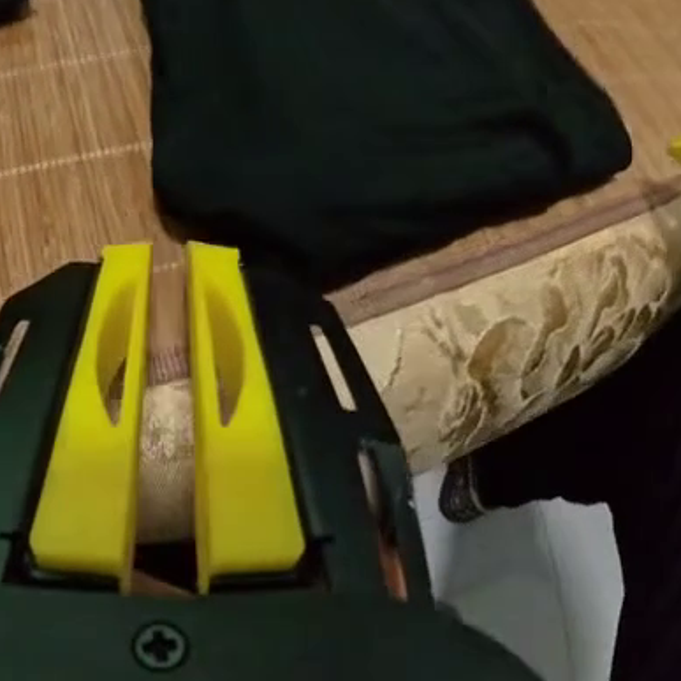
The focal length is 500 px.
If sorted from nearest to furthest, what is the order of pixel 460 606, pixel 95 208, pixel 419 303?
pixel 95 208
pixel 419 303
pixel 460 606

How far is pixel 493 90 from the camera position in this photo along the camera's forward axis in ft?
0.983

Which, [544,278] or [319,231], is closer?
[319,231]

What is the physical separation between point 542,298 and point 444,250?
0.256 ft

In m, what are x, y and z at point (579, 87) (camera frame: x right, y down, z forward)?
(0.197, -0.177, 0.342)

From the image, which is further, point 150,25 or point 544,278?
point 544,278

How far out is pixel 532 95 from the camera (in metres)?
0.314

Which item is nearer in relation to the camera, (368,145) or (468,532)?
(368,145)

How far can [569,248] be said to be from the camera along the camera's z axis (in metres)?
0.330

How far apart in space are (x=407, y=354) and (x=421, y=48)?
0.187 metres

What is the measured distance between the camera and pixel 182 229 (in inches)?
9.27

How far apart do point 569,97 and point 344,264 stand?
0.235 m

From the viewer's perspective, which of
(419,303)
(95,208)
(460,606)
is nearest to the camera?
(95,208)

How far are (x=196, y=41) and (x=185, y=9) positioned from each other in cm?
2.7

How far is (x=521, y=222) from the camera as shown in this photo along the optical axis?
0.317m

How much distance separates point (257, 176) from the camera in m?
0.231

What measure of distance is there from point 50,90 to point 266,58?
0.429 ft

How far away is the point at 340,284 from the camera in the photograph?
10.08 inches

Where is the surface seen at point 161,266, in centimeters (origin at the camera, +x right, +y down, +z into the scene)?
(-8.3, -3.4, 22.1)

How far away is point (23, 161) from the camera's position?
21.2cm

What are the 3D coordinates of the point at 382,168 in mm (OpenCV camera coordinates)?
(25, -86, 251)

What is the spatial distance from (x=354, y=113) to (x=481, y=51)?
0.129m

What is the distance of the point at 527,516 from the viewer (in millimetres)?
1023
